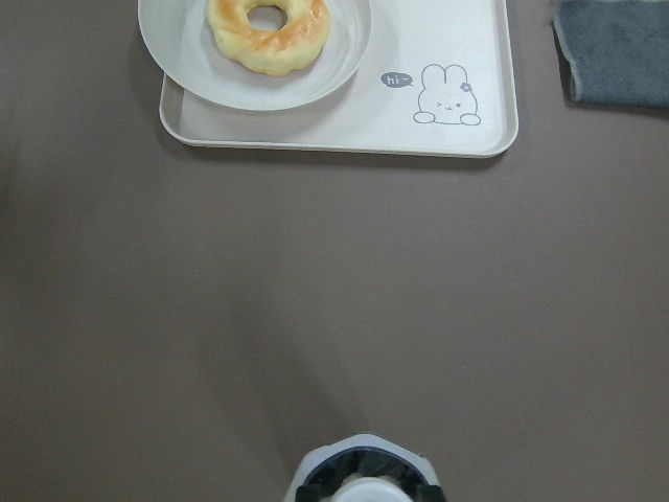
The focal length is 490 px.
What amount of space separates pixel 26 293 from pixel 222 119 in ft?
0.673

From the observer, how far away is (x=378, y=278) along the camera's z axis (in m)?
0.385

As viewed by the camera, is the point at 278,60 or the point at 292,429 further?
the point at 278,60

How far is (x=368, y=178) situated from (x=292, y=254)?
92 millimetres

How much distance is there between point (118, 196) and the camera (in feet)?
1.295

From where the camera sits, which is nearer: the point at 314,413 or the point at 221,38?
the point at 314,413

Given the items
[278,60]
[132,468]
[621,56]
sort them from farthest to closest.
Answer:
[621,56] > [278,60] > [132,468]

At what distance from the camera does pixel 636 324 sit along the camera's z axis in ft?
1.263

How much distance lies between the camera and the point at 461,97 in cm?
43.7

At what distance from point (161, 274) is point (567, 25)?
1.416 ft

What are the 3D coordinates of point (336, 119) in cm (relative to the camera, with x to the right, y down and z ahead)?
(0.1, -11.7, 42.3)

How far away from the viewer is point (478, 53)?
0.451 meters

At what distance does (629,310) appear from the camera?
0.388m

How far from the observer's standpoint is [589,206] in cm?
41.3

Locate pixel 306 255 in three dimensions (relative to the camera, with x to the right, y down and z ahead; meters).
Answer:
(-0.023, 0.001, 0.388)

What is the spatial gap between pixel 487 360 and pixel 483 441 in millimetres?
59

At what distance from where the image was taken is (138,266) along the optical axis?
379 mm

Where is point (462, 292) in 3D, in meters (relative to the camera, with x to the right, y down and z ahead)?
(0.101, 0.030, 0.386)

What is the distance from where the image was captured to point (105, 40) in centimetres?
43.8

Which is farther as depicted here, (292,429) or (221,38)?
(221,38)

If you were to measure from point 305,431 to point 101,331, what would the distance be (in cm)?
16.9

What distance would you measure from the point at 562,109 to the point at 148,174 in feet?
1.208

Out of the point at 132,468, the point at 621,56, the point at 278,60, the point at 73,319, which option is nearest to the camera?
the point at 132,468
